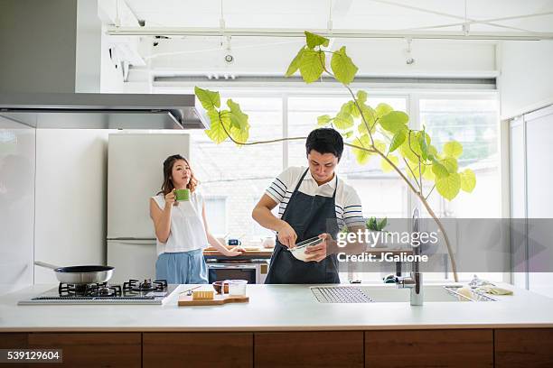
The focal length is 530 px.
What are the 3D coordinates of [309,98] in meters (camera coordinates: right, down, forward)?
(0.35, -0.91, 5.59)

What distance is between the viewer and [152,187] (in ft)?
13.9

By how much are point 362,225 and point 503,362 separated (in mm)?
973

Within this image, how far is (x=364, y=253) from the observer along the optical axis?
7.58ft

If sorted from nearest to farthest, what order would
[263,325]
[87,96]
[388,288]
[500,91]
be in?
1. [263,325]
2. [87,96]
3. [388,288]
4. [500,91]

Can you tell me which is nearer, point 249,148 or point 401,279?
point 401,279

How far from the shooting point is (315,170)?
264 centimetres

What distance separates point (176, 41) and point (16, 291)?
137 inches

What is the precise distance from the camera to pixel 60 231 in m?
3.35

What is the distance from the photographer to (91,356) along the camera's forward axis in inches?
68.6

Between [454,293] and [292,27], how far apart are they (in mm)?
3354

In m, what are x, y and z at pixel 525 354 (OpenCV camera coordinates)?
(0.86, 0.59, 1.81)

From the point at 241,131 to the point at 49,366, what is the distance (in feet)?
4.52

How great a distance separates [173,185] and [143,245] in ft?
2.72

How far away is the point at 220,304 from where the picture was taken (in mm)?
2090

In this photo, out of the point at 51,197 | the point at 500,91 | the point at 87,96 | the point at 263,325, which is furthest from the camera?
the point at 500,91

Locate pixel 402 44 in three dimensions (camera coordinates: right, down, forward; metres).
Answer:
(1.28, -1.41, 5.34)

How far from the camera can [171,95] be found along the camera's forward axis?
220cm

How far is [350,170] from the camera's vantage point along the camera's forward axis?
5668 millimetres

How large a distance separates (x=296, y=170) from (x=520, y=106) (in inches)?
128

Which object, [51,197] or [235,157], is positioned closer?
[51,197]

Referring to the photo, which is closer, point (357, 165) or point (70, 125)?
point (70, 125)

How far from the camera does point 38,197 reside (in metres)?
2.99
